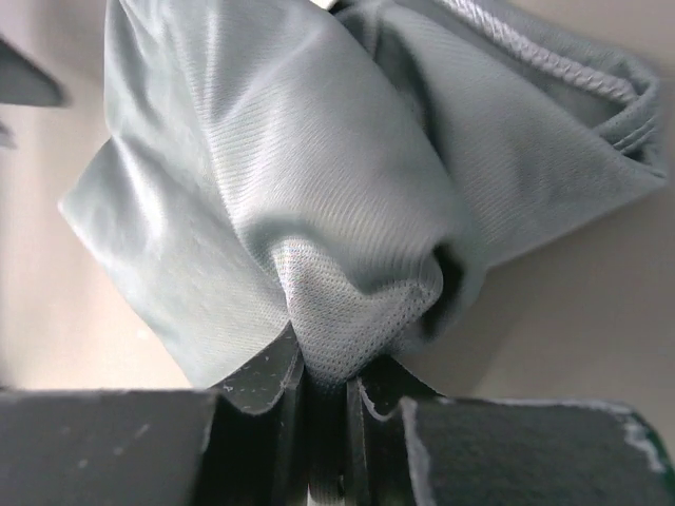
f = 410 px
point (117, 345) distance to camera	31.8 cm
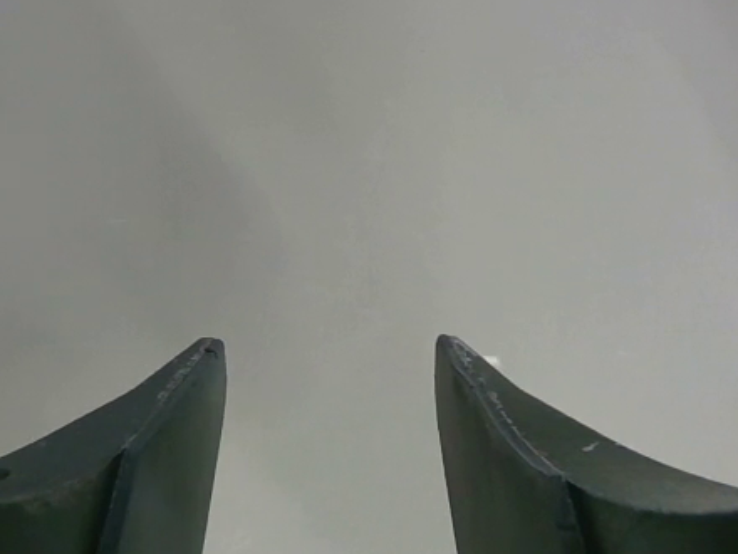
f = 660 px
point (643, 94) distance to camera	30.2 cm
